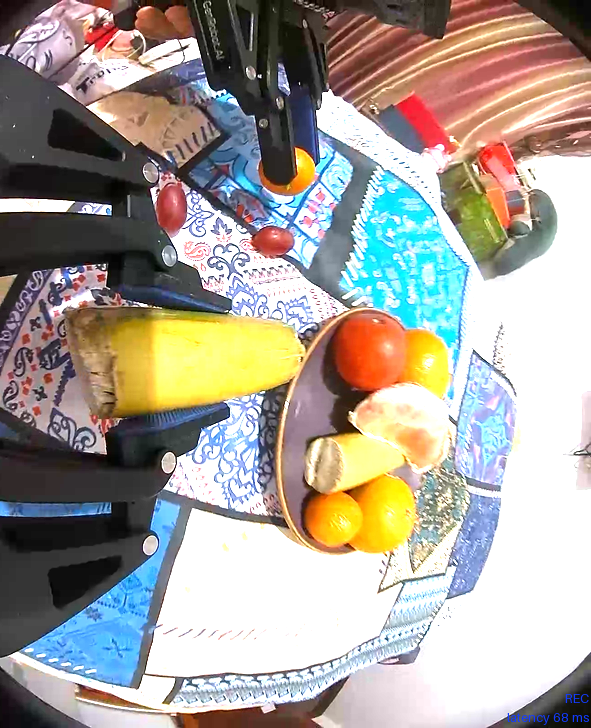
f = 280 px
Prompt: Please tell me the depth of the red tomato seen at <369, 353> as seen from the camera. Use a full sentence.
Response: In this image, the depth of the red tomato seen at <369, 353> is roughly 15.9 centimeters.

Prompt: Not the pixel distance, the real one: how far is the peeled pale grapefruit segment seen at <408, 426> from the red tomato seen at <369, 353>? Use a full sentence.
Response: In the real scene, the peeled pale grapefruit segment seen at <408, 426> and the red tomato seen at <369, 353> are separated by 5.7 centimeters, point to point.

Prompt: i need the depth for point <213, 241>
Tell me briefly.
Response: The camera depth at point <213, 241> is 15.8 centimeters.

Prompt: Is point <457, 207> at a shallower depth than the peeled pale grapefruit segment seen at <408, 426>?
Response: No.

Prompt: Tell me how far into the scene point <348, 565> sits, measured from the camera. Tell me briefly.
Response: The camera is separated from point <348, 565> by 18.9 centimeters.

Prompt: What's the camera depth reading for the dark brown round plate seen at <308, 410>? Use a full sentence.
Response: Looking through the camera, the dark brown round plate seen at <308, 410> is about 17.6 centimeters away.

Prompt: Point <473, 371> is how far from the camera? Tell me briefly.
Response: The camera is separated from point <473, 371> by 38.2 centimeters.

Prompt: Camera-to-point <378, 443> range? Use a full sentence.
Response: In this image, the depth of point <378, 443> is roughly 17.5 centimeters.

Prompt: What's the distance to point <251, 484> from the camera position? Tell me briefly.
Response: Point <251, 484> has a depth from the camera of 15.3 centimeters.

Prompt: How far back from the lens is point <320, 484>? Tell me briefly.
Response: Point <320, 484> sits 15.8 centimeters from the camera.

